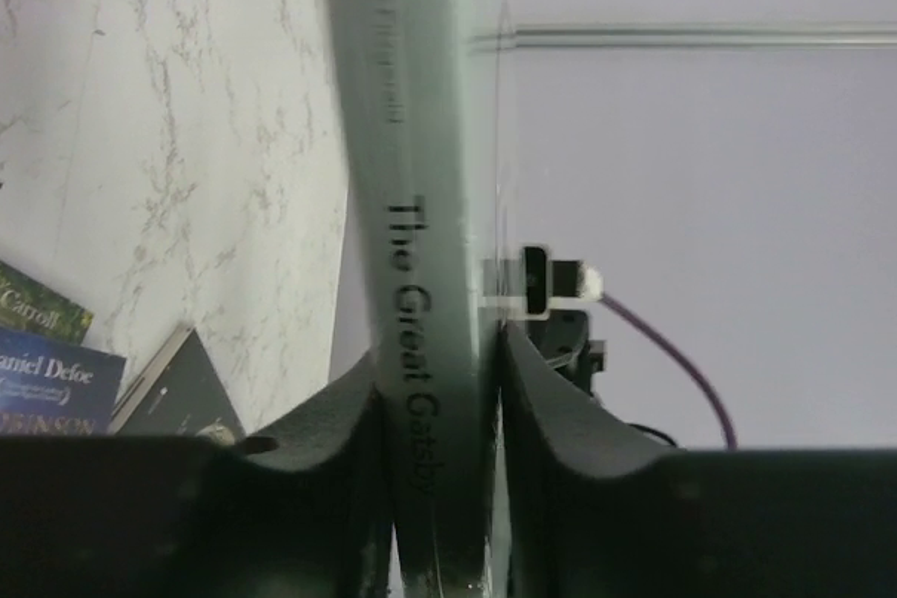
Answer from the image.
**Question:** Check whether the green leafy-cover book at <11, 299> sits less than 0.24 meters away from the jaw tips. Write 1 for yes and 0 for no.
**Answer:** 0

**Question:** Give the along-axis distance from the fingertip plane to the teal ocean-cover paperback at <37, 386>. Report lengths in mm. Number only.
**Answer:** 85

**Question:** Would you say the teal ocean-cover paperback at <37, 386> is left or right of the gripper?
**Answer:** left

